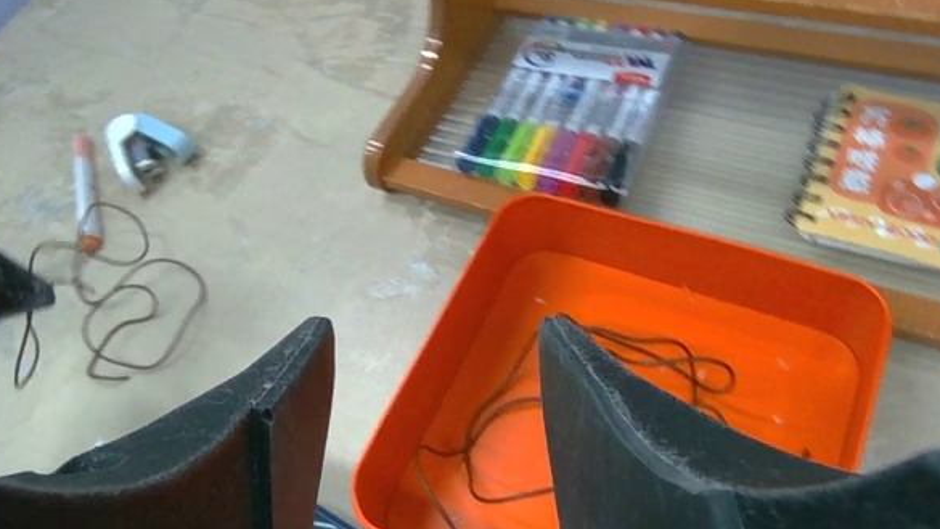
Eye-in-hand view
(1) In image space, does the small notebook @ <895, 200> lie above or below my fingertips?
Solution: above
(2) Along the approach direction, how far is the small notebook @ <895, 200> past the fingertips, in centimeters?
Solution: 15.5 centimeters
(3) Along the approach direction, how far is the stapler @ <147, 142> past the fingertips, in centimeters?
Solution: 31.4 centimeters
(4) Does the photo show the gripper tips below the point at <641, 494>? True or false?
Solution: false
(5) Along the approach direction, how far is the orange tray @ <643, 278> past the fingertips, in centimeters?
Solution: 14.8 centimeters
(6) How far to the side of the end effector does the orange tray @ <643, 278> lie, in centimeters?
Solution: right 11.2 centimeters
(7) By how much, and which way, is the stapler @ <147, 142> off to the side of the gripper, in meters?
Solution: left 0.220 meters
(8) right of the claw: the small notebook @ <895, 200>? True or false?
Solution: true
